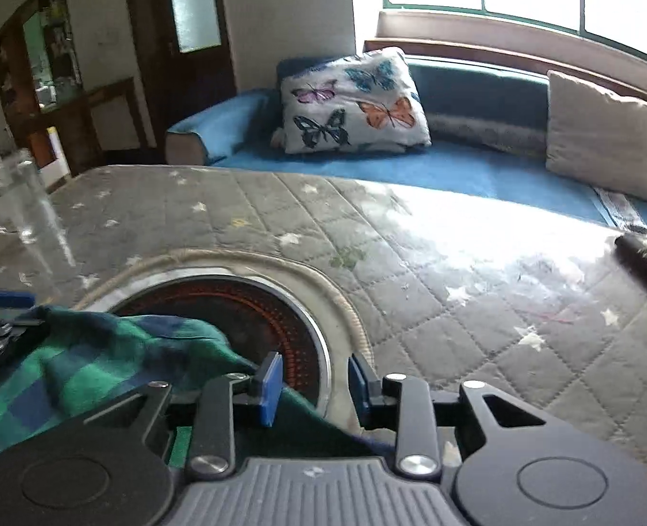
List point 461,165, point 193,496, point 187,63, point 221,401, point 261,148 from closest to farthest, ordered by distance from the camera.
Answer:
point 193,496 → point 221,401 → point 461,165 → point 261,148 → point 187,63

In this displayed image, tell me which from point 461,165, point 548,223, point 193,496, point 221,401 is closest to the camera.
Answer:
point 193,496

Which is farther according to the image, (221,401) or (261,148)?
(261,148)

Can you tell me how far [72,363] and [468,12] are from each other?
2.663 m

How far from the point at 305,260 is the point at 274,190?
163 millimetres

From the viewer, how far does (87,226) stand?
0.447 meters

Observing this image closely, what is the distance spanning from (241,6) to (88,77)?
1.717 m

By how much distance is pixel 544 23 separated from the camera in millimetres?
1615

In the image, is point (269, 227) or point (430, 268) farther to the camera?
point (269, 227)

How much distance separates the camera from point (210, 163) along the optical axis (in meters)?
1.410

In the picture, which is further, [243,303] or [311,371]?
[243,303]

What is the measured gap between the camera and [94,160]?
2765mm

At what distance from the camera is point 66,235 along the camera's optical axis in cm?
43.5

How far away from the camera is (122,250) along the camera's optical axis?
0.382 m

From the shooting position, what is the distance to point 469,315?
26.8 cm

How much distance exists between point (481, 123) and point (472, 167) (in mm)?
354

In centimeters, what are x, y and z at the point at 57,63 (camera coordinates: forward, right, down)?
(241.7, -268.2, -207.6)

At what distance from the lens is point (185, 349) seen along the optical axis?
0.232 meters

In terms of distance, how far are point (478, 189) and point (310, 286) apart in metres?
1.057

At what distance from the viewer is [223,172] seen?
1.763 feet

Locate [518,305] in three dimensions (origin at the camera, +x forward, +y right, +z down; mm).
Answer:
(272, 168, 36)

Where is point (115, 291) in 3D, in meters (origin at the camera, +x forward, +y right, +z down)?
(0.325, -0.217, 0.029)

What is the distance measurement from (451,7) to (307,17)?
1.054m
